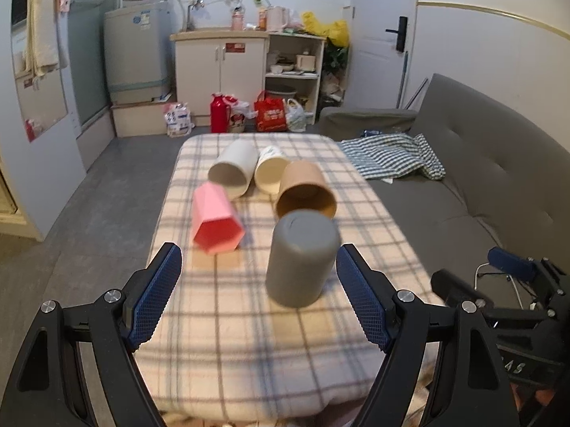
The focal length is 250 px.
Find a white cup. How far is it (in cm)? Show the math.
Position in the image: (232, 169)
Opposite edges: (220, 154), (251, 179)
Apparent size = sqrt((251 - 220)^2 + (179 - 154)^2) = 40 px
Real size ≈ 6.5 cm
Distance = focal length * real size / apparent size = 250 * 6.5 / 40 = 40.6 cm
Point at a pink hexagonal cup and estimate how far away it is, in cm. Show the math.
Position in the image: (217, 228)
Opposite edges: (191, 229), (234, 209)
Apparent size = sqrt((234 - 191)^2 + (229 - 209)^2) = 47 px
Real size ≈ 6.1 cm
Distance = focal length * real size / apparent size = 250 * 6.1 / 47 = 32.4 cm
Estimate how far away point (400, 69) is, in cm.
127.7
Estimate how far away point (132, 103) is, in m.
1.70
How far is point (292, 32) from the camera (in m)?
1.68
